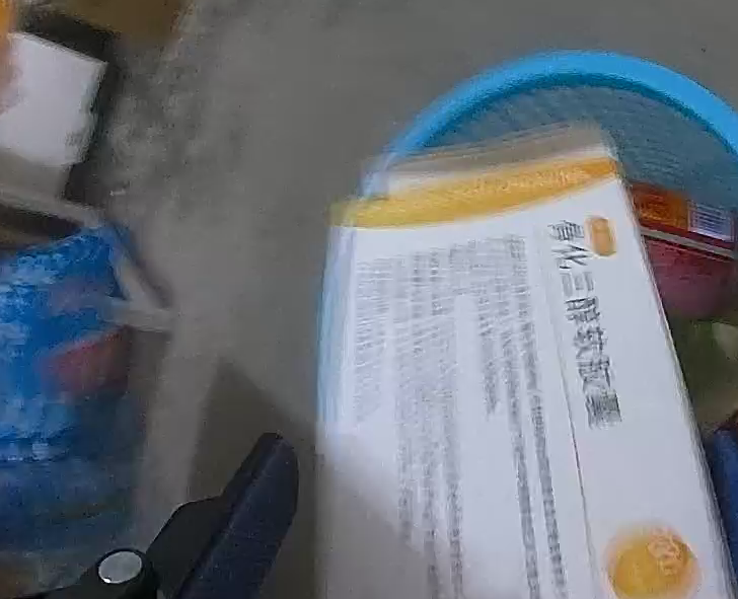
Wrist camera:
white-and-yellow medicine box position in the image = (504,452)
